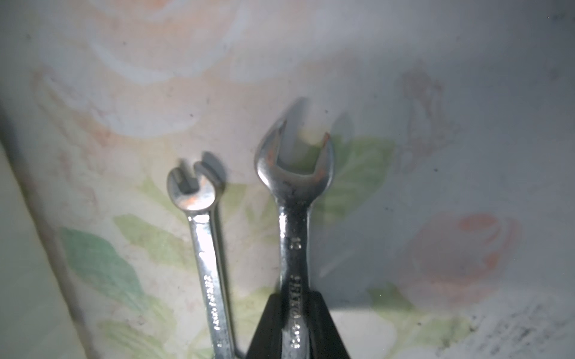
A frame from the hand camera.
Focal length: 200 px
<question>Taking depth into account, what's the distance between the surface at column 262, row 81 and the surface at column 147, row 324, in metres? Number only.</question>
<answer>0.131</answer>
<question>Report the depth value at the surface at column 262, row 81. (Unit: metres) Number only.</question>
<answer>0.069</answer>
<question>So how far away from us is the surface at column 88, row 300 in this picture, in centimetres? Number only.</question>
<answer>10.8</answer>
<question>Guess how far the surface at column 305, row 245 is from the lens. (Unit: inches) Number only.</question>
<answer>3.4</answer>
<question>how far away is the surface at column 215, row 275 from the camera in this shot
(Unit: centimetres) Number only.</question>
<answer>9.3</answer>
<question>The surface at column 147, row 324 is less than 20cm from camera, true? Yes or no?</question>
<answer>Yes.</answer>
